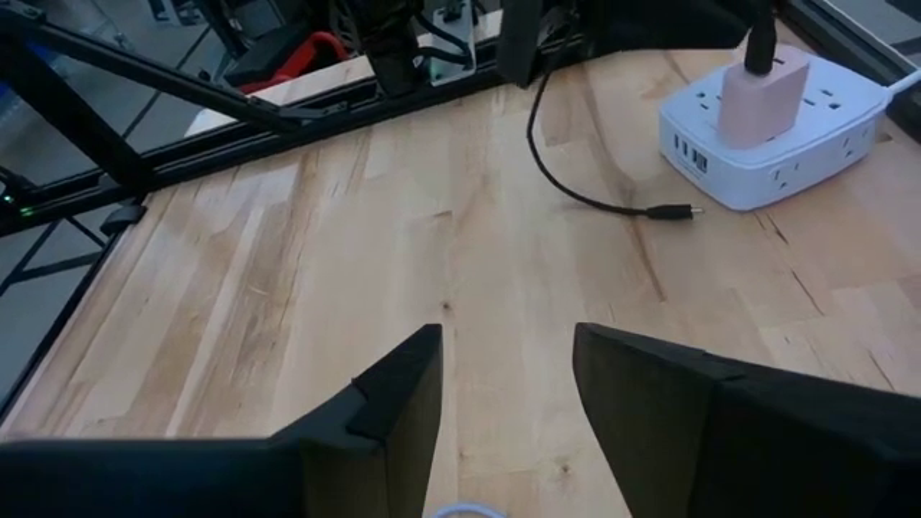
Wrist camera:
If a rail moved the gripper sideways until it reached the white plastic power strip, would it carry the gripper right or left in the camera image?
Answer: Right
Which sideways direction, right or left, would bring the gripper nearer to the white plastic power strip as the camera sees it?
Answer: Right
